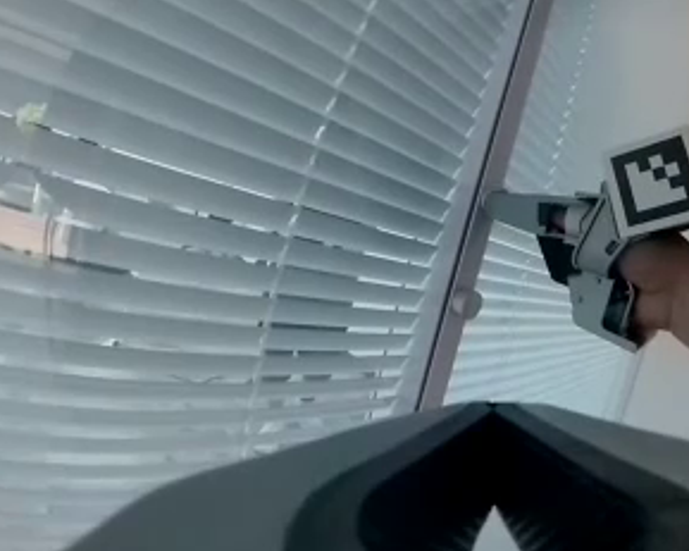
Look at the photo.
**How much farther into the scene does the spot at pixel (585, 127) lie than the spot at pixel (213, 225)?**
0.187 m

**Answer this for the image: the spot at pixel (680, 72) closer to the camera than the spot at pixel (525, 299)?**
no

**Estimate the distance between the camera and the spot at pixel (334, 296).**
0.318 m

**I need the actual distance from the spot at pixel (585, 127) to the spot at pixel (399, 134), not the on-screen one.**
0.367 m

